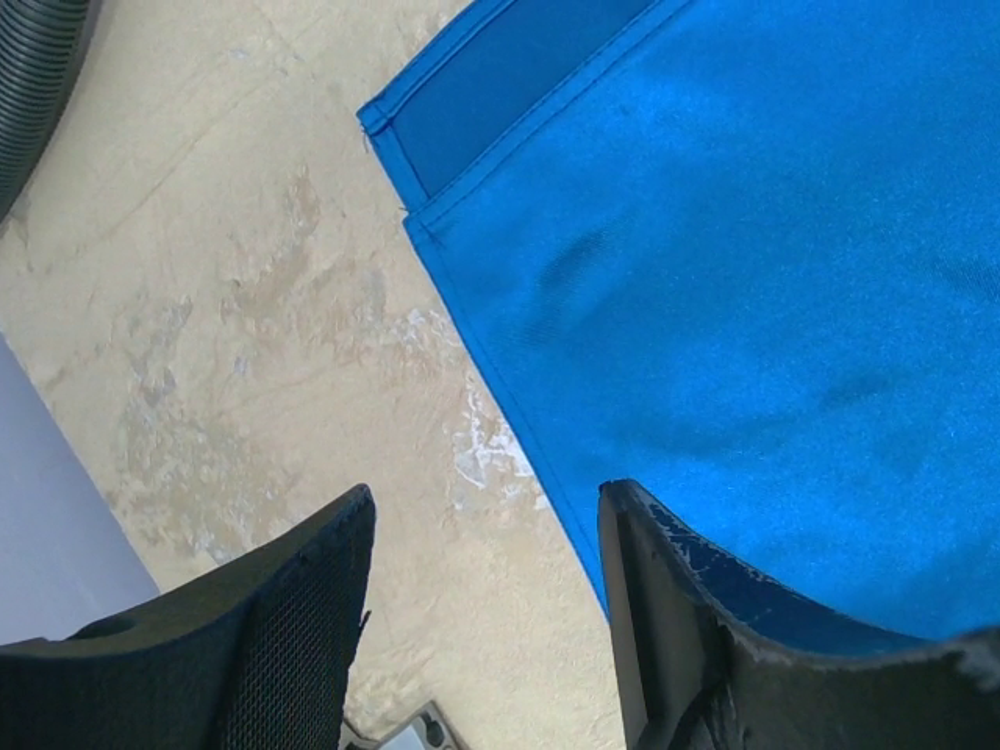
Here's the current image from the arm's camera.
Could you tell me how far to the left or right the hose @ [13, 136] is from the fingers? Maybe 0.198 m to the left.
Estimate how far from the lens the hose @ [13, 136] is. Looks like 0.264 m.
